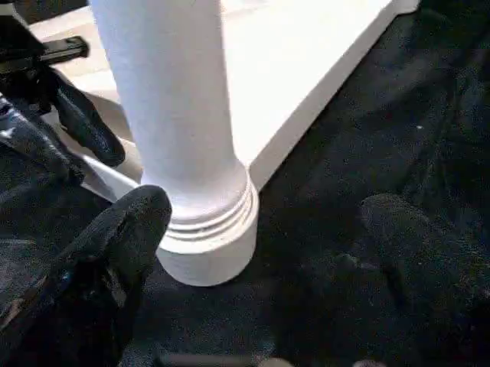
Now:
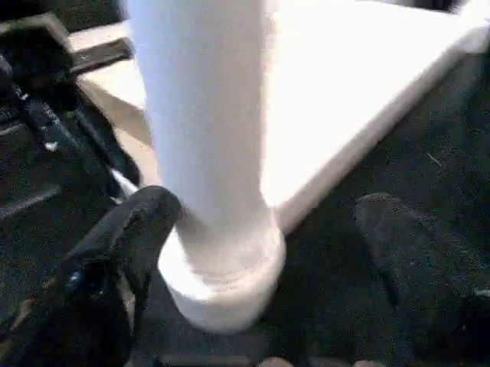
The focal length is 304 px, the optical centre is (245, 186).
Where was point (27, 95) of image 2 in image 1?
out of view
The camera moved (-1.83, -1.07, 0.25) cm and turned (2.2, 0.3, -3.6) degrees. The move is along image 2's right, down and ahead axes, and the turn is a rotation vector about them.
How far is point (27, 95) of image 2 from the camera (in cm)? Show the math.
In image 1: out of view, so can't triangulate
Estimated depth ~ 17.6 cm
